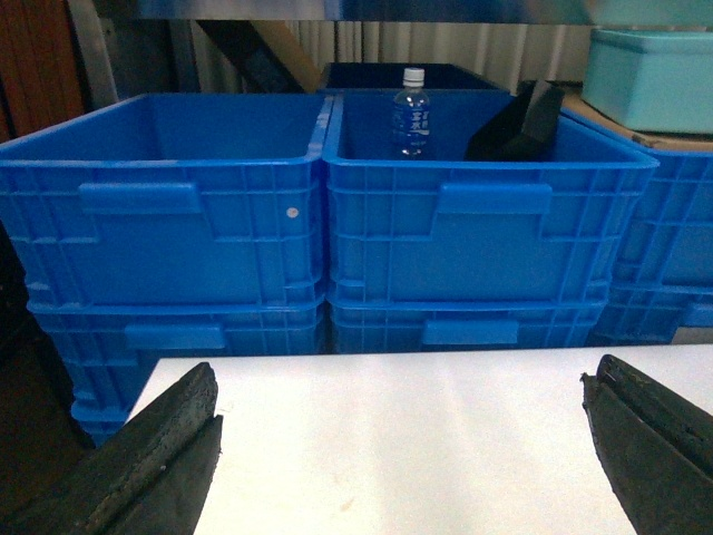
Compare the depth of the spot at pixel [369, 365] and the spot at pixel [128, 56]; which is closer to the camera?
spot at pixel [369, 365]
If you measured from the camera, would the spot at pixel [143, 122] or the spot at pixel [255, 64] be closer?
spot at pixel [143, 122]
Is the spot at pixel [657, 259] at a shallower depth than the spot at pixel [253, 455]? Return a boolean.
false
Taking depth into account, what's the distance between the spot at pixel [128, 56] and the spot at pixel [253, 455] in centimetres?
66
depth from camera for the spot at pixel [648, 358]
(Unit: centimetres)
49
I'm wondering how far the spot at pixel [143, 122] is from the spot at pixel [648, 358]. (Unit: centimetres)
77
